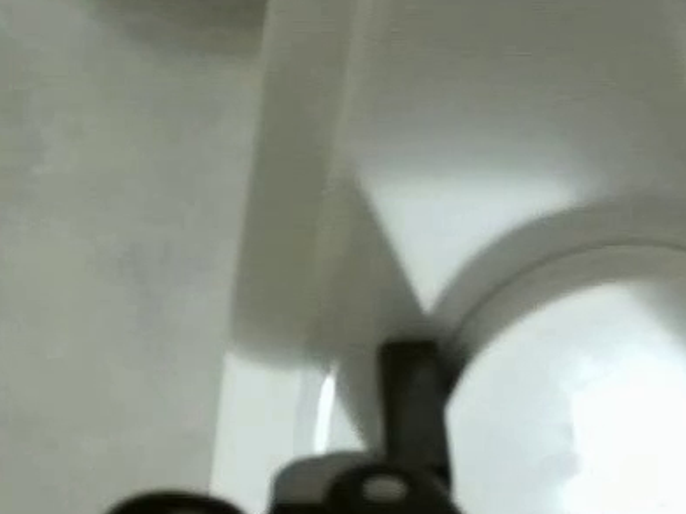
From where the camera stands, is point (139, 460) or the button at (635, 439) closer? The button at (635, 439).
